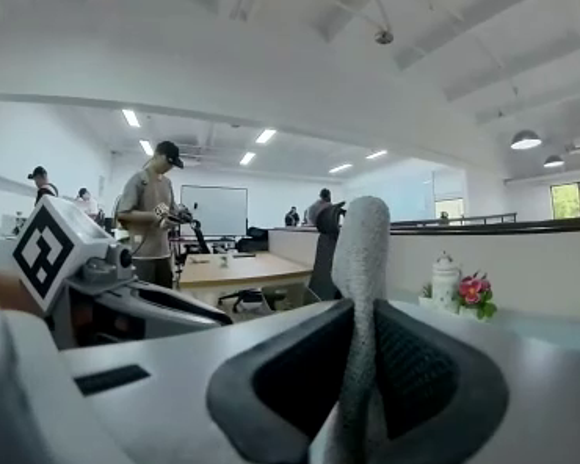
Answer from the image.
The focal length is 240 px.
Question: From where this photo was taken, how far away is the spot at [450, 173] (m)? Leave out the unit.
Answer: 4.07

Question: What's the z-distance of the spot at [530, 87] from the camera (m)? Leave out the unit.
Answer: 2.20

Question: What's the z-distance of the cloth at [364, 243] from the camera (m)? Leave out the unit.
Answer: 0.11

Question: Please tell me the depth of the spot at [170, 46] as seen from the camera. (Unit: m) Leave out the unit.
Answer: 2.06

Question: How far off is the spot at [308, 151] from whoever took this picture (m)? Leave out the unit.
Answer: 5.13

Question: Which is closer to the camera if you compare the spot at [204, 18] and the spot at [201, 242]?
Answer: spot at [204, 18]

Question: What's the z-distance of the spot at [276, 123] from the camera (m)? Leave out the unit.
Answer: 2.52

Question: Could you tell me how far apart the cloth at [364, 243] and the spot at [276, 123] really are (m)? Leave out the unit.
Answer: 2.70

